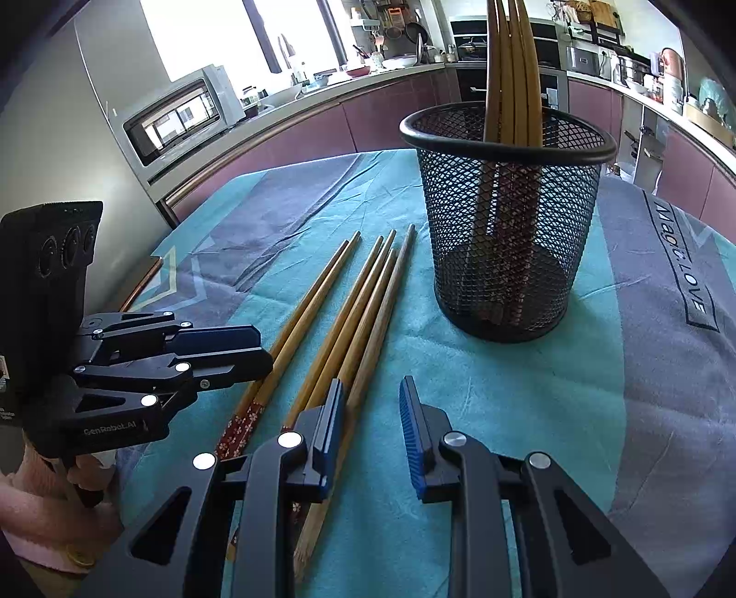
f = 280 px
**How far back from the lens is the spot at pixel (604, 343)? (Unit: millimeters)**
Maybe 110 mm.

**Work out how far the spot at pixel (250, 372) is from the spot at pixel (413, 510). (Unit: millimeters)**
Roughly 104 mm in a straight line.

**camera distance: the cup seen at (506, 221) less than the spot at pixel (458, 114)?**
yes

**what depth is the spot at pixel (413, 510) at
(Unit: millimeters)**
The depth is 94 mm.

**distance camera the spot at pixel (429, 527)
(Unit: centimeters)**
8.7 cm.

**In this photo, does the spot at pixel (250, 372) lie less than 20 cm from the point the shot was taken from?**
yes

